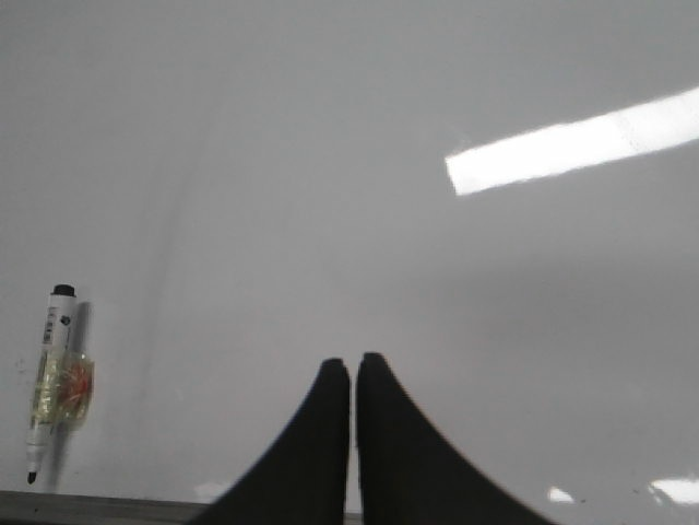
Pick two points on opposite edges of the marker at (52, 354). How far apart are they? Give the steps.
Real size ≈ 13.4 cm
Edge pixels: (31, 483), (64, 284)
Apparent size = √((64 − 31)² + (483 − 284)²) = 202 px
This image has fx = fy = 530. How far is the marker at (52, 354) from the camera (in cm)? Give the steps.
Distance = focal length × real size / apparent size = 530 × 13.4 / 202 = 35.2 cm
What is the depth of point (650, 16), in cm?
29.4
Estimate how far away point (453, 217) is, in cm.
30.8
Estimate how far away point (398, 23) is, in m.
0.356
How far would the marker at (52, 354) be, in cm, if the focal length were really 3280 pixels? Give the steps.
Distance = focal length × real size / apparent size = 3280 × 13.4 / 202 = 217.6 cm
